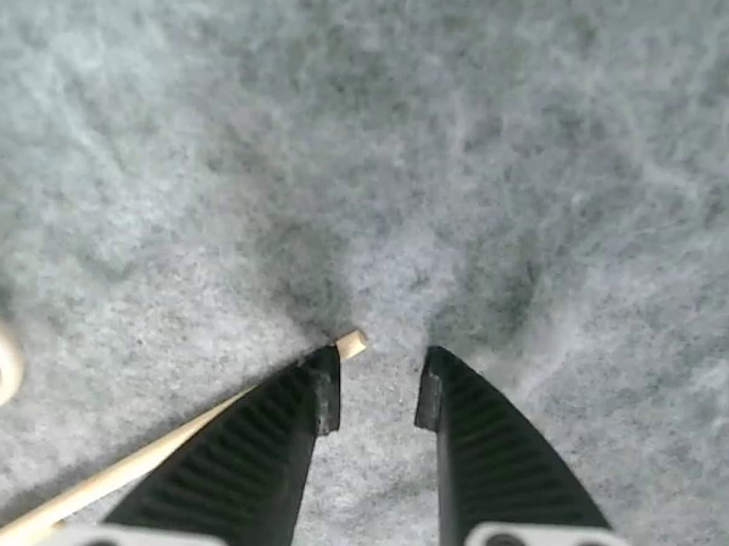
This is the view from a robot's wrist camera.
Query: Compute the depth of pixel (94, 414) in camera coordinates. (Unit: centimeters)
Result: 13.6 centimeters.
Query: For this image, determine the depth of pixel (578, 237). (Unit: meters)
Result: 0.111 meters.
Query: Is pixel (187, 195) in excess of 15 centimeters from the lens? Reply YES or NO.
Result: NO.
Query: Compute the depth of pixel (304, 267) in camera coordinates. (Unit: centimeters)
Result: 11.5 centimeters.
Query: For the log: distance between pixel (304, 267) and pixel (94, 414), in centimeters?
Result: 6.7 centimeters.
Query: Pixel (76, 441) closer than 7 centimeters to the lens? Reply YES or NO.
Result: NO.
